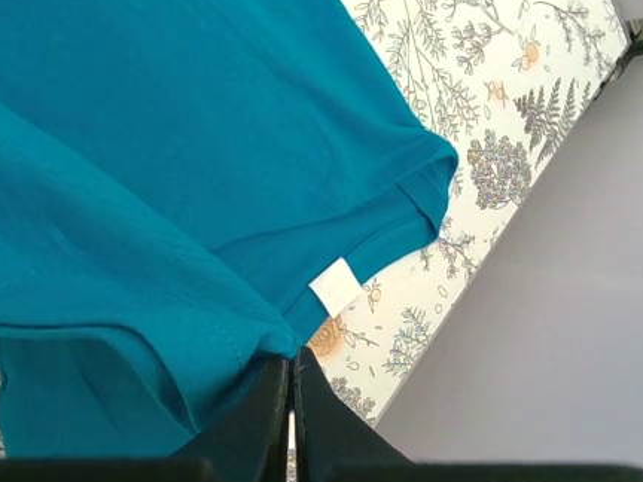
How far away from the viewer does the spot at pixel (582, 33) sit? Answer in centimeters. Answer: 44.5 cm
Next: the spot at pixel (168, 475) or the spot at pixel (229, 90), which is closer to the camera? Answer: the spot at pixel (168, 475)
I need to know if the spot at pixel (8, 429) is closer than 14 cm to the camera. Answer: no
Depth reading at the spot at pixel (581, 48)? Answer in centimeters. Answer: 44.6 cm
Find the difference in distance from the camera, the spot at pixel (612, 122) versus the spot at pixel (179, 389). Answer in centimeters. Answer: 34.9 cm
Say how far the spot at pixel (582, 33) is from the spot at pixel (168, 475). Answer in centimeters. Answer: 48.7 cm
